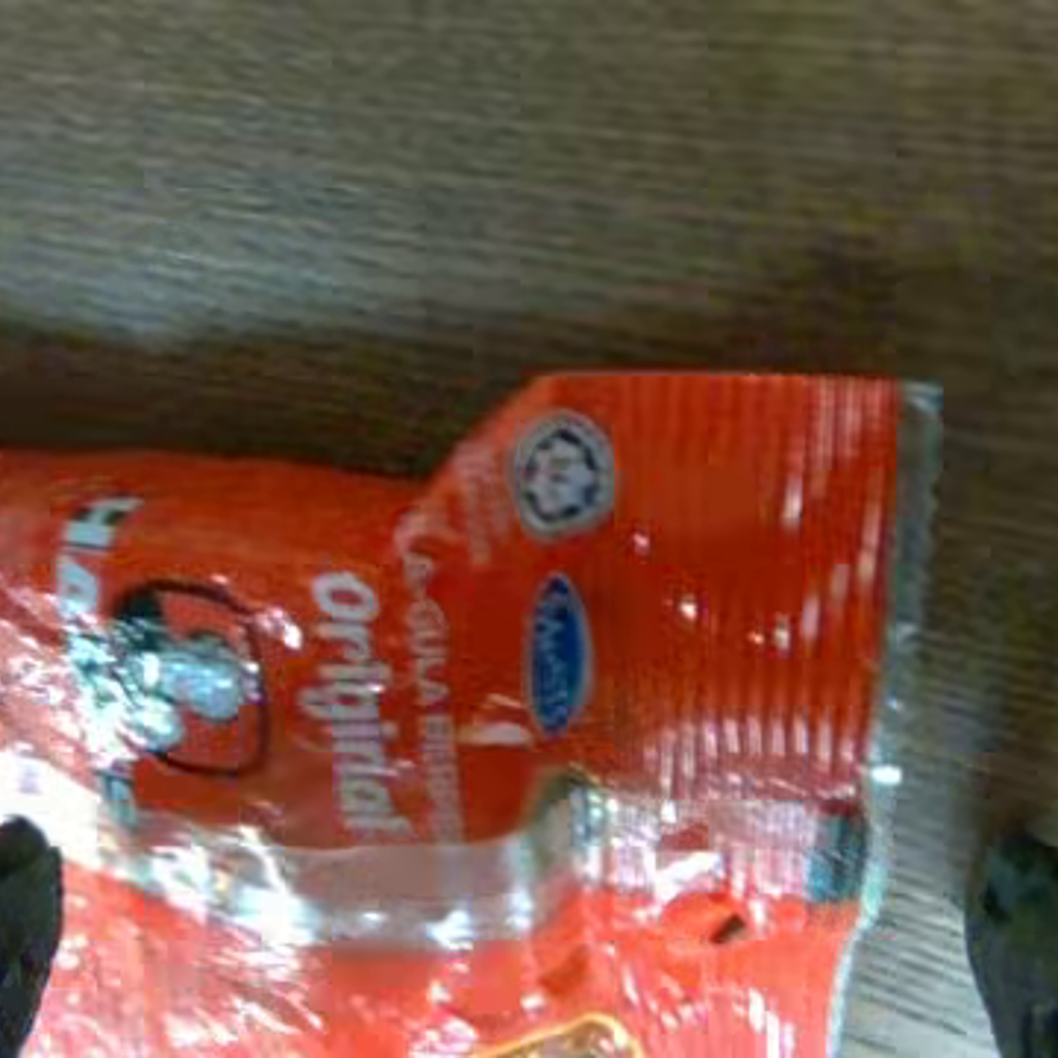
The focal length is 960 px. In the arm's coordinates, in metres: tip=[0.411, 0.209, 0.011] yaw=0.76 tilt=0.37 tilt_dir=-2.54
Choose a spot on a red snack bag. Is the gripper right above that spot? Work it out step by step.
Red snack bag: pixel (424, 736)
Where the gripper would land: (509, 875)
Offset right in the picture ~ -0.005 m
Offset up in the picture ~ 0.020 m
Picture right, in the arm's axes = (cos(yaw), sin(yaw)) = (cos(0.76), sin(0.76)) = (0.725, 0.689)
Picture up, in the arm's axes = (-sin(yaw), cos(yaw)) = (-0.689, 0.725)
Move = offset right * picture right + offset up * picture up = -0.005 * (0.725, 0.689) + 0.020 * (-0.689, 0.725) = (-0.017, 0.011) m
New position = tip + move = (0.411, 0.209) + (-0.017, 0.011) = (0.394, 0.220) m
Length of the move = sqrt((-0.017)**2 + 0.011**2) = 0.02025 m
Lined up (within 0.02 m)? 0.02025 >= 0.02, so no
